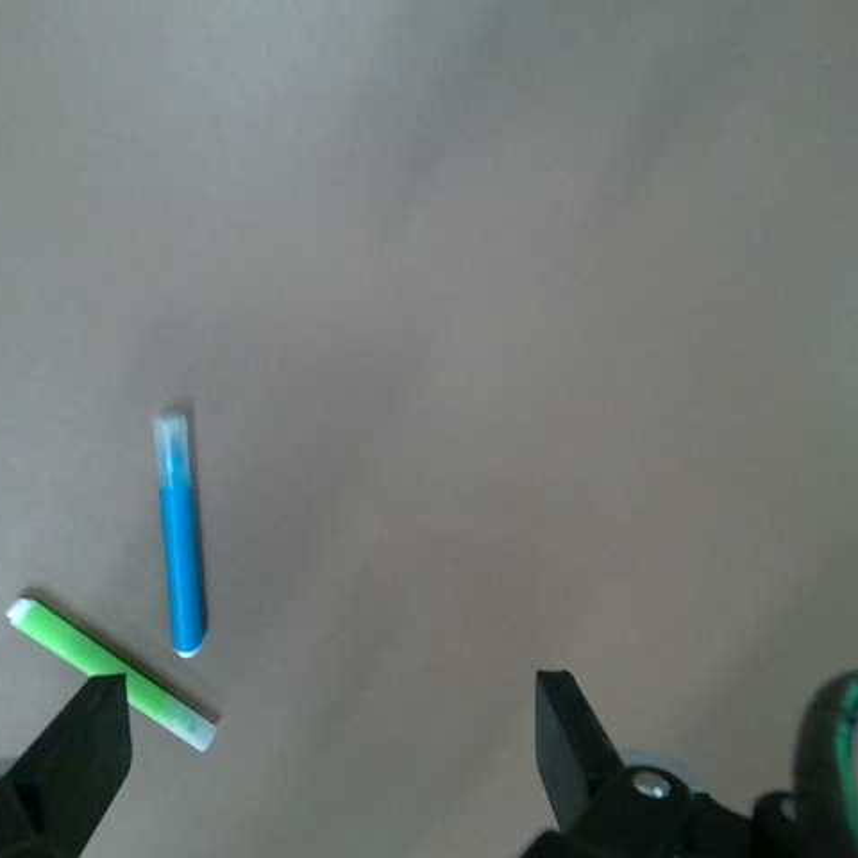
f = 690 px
**Could you estimate how far the blue marker at pixel (181, 535) is from the fingertips of the gripper? Use inches.**
7.9 inches.

